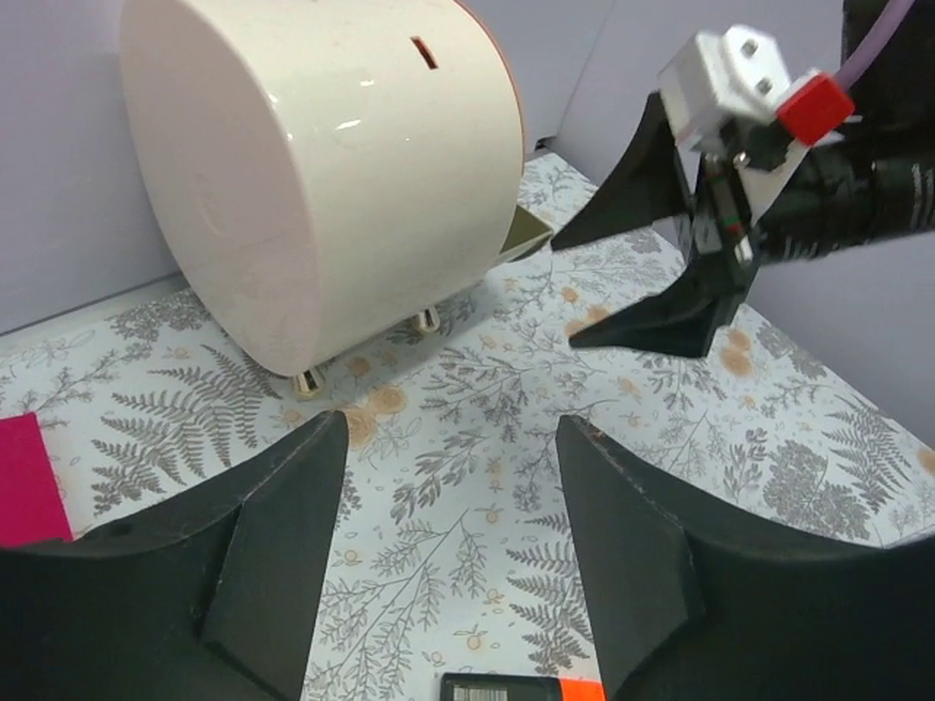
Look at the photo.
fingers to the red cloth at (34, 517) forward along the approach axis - 5.3 cm.
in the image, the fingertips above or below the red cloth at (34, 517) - Above.
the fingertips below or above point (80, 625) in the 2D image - Above.
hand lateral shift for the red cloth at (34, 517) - Left: 24.1 cm.
